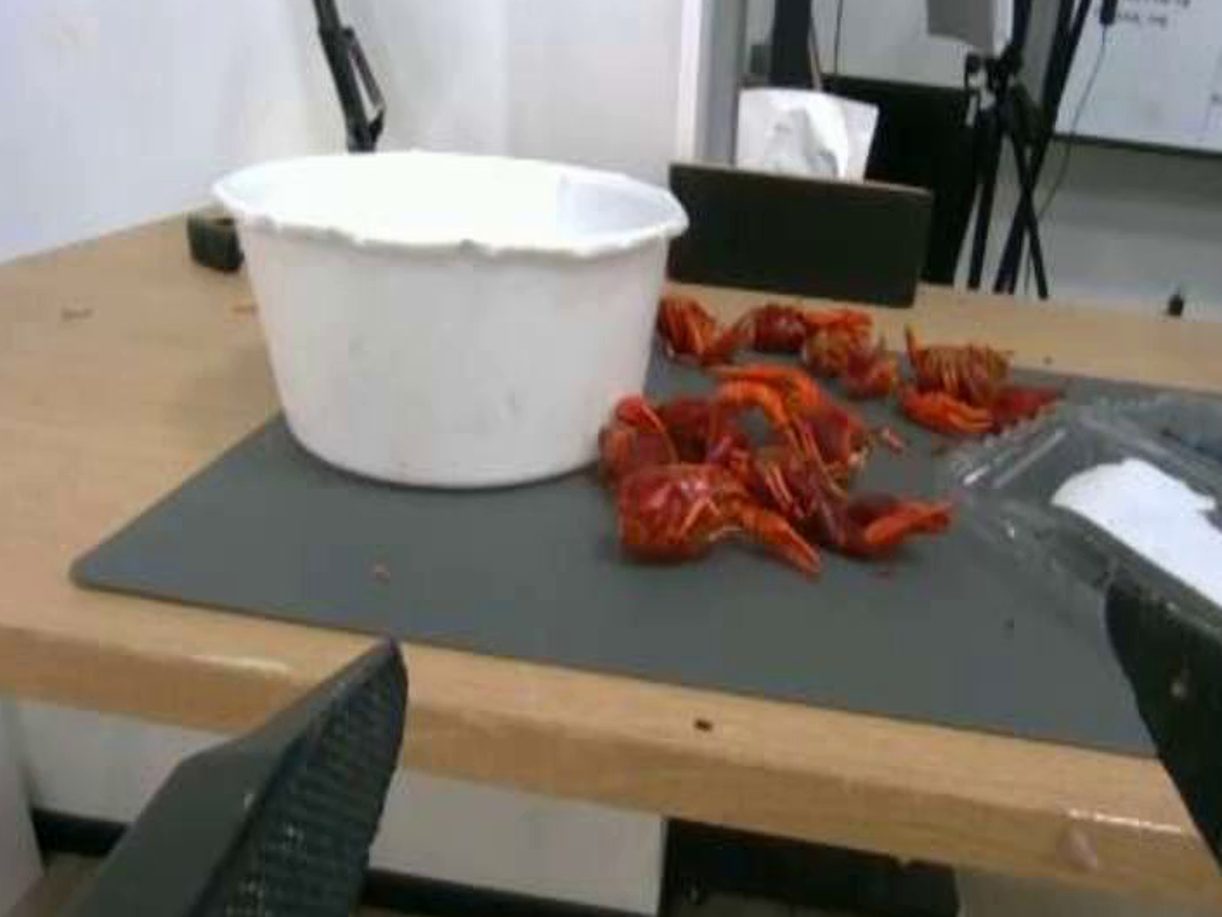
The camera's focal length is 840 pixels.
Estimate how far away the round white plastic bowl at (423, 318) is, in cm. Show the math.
True span ≈ 18.7 cm
Edge pixels: (259, 306), (651, 335)
Apparent span = √((651 − 259)² + (335 − 306)²) = 393 px
Distance from the camera = focal length × true span / apparent span = 840 × 18.7 / 393 = 40.0 cm
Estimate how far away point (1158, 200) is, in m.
2.62
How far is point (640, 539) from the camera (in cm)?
35.4
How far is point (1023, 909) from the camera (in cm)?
132.6
